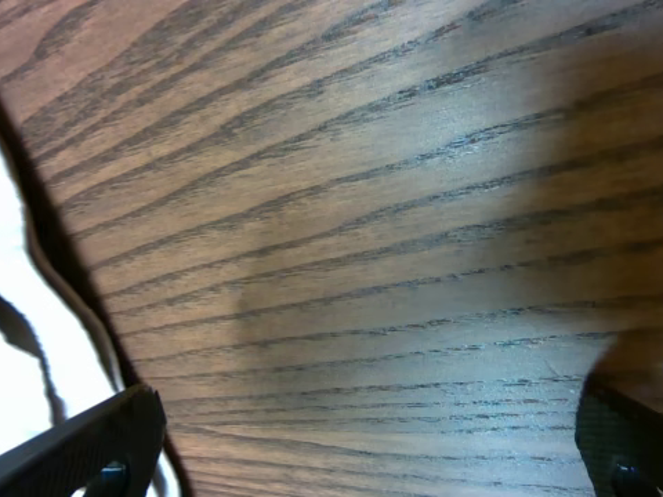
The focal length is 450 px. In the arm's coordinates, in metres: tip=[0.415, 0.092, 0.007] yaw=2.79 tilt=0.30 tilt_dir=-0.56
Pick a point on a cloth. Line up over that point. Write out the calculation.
Cloth: at (20, 365)
Going straight down, the gripper lands at: (390, 364)
Error right in the image ≈ -0.138 m
Error up in the image ≈ -0.030 m
Image right, in the arm's axes = (cos(yaw), sin(yaw)) = (cos(2.79), sin(2.79)) = (-0.939, 0.344)
Image up, in the arm's axes = (-sin(yaw), cos(yaw)) = (-0.344, -0.939)
Move = error right × image right + error up × image up = -0.138 × (-0.939, 0.344) + (-0.030) × (-0.344, -0.939) = (0.140, -0.019) m
Target = tip + move = (0.415, 0.092) + (0.140, -0.019) = (0.555, 0.073) m
Distance to move = √(0.140² + (-0.019)²) = 0.141 m
Lined up before moving (within 0.02 m)? 0.141 ≥ 0.02, so no
